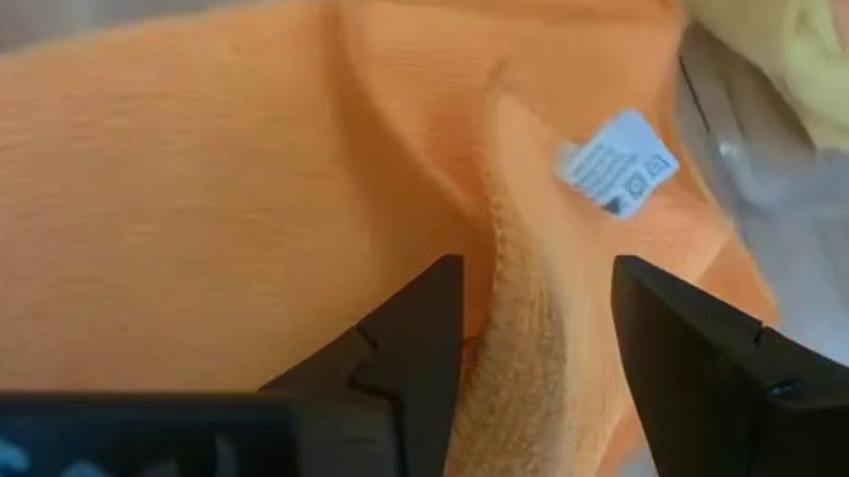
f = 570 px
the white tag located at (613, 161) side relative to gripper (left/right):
Right
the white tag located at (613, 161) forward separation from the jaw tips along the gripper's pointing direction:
2.6 centimetres
